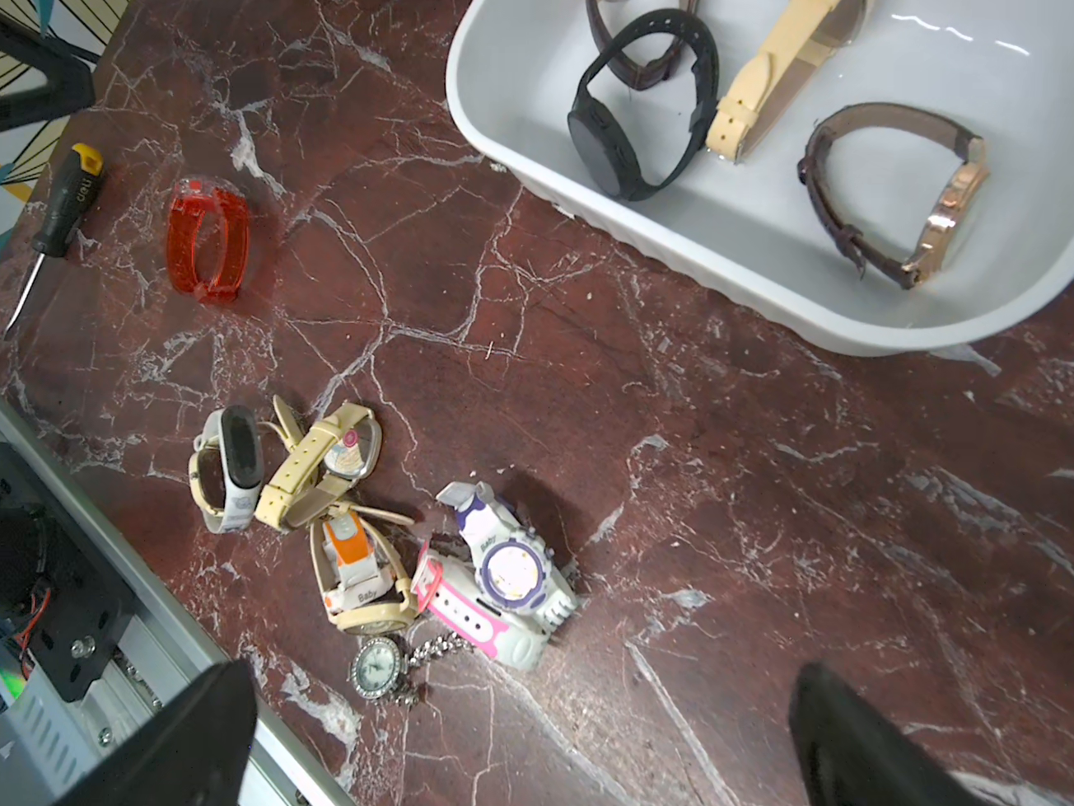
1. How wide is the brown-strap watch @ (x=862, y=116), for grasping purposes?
Maybe 2.6 inches.
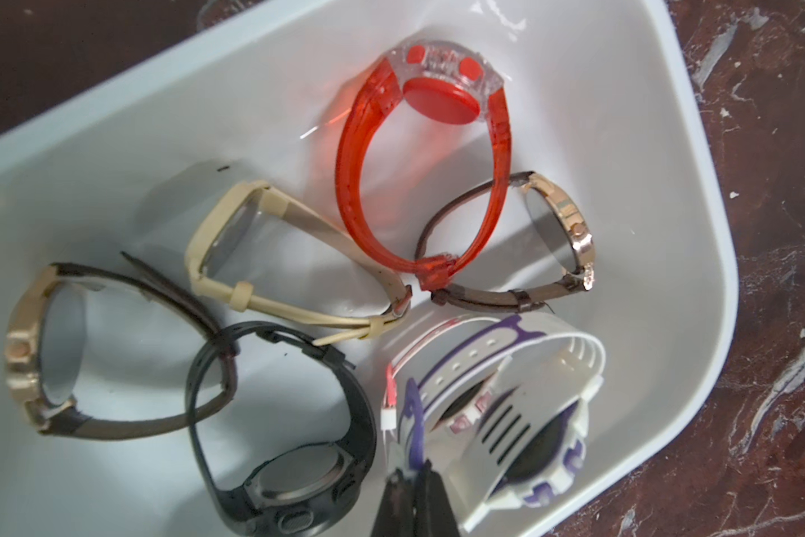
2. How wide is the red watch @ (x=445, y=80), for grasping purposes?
Maybe 2.5 inches.
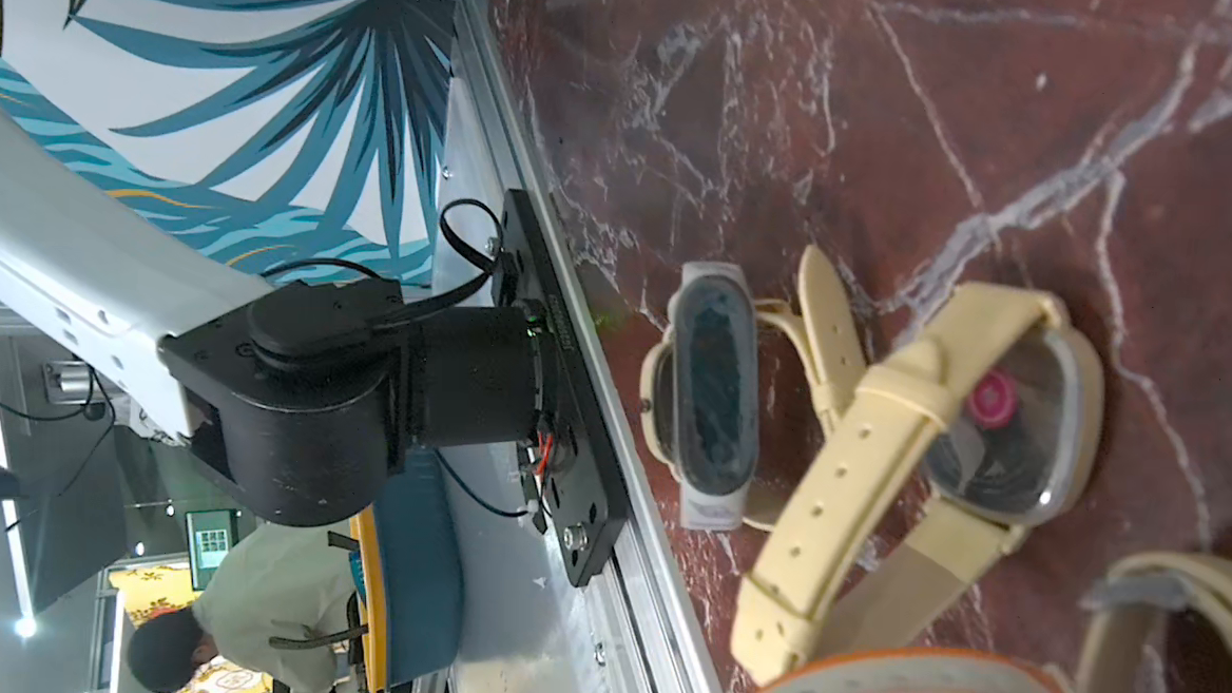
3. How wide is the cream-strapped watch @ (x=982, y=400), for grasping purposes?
Maybe 1.5 inches.
